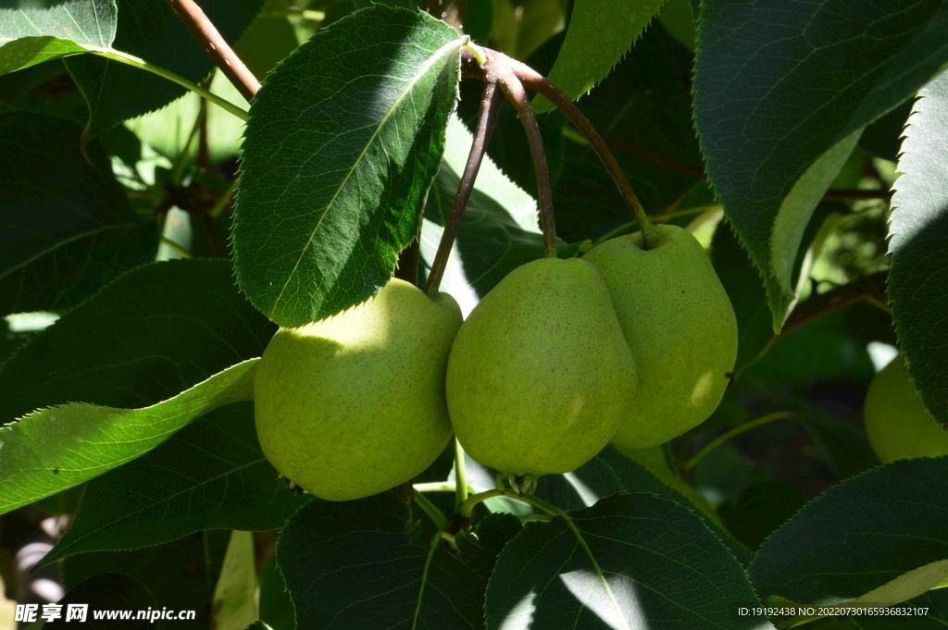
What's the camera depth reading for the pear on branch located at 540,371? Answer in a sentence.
In camera coordinates, the pear on branch located at 540,371 has a depth of 0.368 m.

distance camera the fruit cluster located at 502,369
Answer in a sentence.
The image puts the fruit cluster located at 502,369 at a depth of 0.369 m.

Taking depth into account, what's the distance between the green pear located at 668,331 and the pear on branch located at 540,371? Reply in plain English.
Straight-line distance, the green pear located at 668,331 to the pear on branch located at 540,371: 0.049 m.

